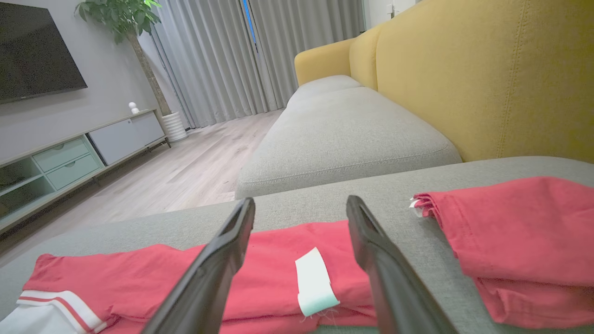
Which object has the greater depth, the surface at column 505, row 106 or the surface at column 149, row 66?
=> the surface at column 149, row 66
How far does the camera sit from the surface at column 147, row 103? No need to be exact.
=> 303 centimetres
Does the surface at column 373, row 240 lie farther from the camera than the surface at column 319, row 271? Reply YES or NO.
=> NO
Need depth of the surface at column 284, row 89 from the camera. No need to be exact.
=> 346 centimetres
